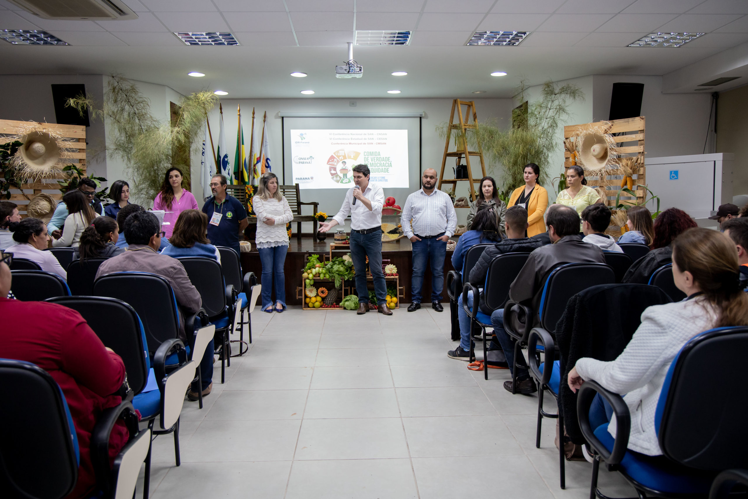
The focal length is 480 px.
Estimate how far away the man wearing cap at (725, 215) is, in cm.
397.7
